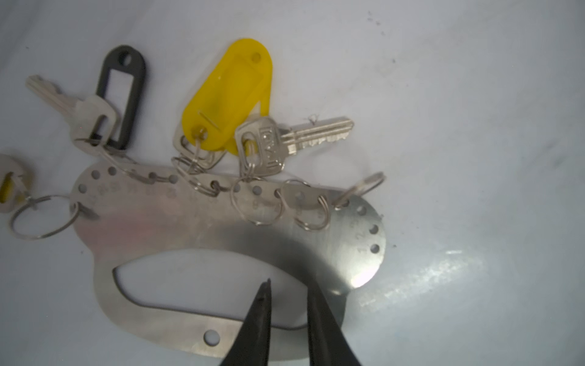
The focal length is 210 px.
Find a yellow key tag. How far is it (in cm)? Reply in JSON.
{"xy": [236, 85], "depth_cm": 9.5}
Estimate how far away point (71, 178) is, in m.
0.10
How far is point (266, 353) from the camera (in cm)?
7.9
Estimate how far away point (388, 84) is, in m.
0.09
